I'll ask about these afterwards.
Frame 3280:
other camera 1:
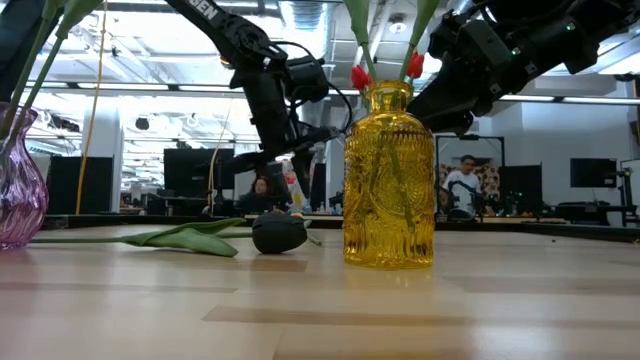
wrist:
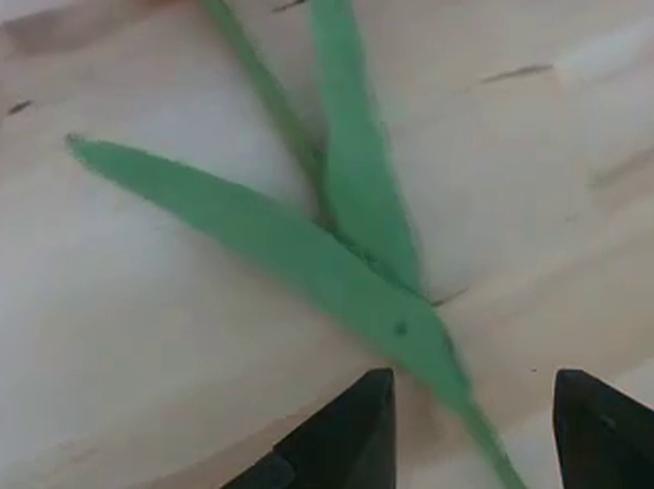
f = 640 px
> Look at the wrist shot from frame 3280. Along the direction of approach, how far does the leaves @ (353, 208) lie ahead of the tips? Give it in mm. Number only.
43
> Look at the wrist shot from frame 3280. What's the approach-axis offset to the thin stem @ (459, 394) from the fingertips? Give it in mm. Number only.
49
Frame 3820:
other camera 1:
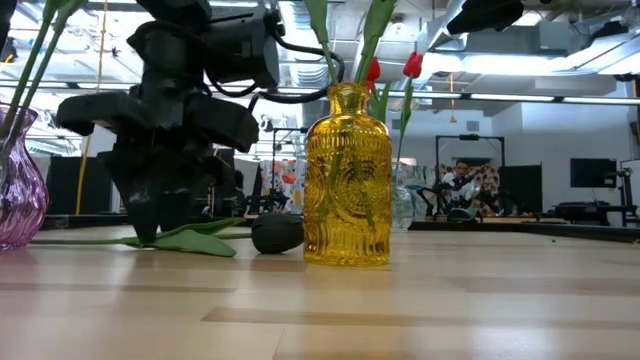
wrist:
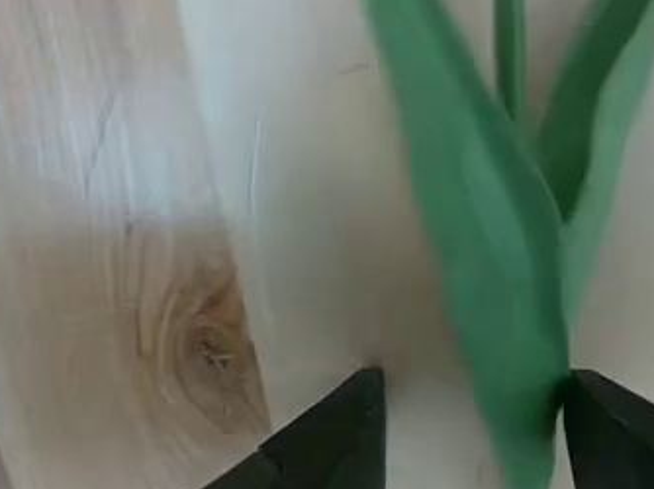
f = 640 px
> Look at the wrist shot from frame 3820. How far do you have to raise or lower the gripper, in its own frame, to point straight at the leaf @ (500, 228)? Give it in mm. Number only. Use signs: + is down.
-30
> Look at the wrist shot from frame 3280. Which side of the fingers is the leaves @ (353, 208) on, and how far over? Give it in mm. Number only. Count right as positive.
-25
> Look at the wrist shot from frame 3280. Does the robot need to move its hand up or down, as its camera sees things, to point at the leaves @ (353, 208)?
up
